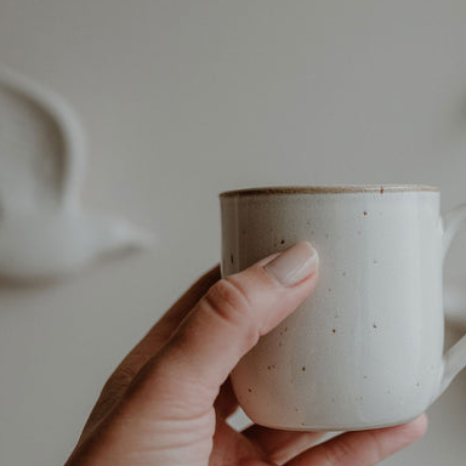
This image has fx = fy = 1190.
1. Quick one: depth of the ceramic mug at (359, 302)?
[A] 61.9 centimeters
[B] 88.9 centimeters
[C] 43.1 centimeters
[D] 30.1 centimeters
[C]
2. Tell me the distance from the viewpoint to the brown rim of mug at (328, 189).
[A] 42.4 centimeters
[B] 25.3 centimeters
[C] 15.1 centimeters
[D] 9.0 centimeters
[A]
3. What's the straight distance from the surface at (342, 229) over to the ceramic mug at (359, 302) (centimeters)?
2.7 centimeters
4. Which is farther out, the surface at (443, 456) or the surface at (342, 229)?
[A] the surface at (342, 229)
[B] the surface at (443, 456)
[B]
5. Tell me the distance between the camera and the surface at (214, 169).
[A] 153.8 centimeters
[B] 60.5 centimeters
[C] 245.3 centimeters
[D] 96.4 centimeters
[B]
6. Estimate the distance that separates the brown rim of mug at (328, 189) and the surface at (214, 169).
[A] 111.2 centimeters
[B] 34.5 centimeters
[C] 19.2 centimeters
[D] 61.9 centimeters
[C]
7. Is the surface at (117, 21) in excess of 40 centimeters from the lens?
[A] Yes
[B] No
[A]
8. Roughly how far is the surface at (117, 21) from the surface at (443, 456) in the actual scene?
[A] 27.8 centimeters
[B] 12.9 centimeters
[A]
